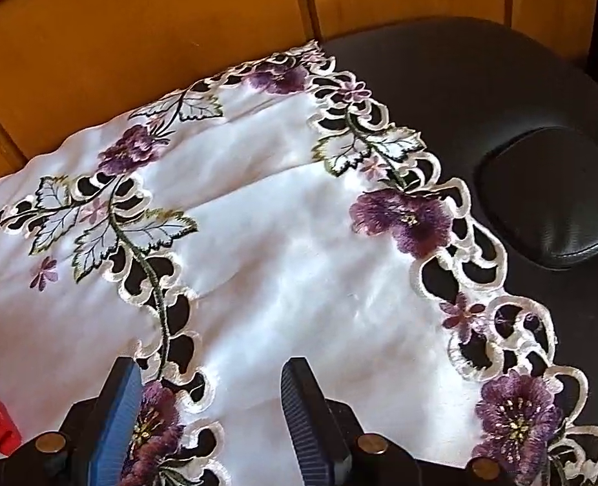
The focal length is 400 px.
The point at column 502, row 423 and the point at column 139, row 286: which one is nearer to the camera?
the point at column 502, row 423
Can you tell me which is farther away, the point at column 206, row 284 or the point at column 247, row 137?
the point at column 247, row 137
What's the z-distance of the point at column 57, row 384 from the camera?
193 millimeters
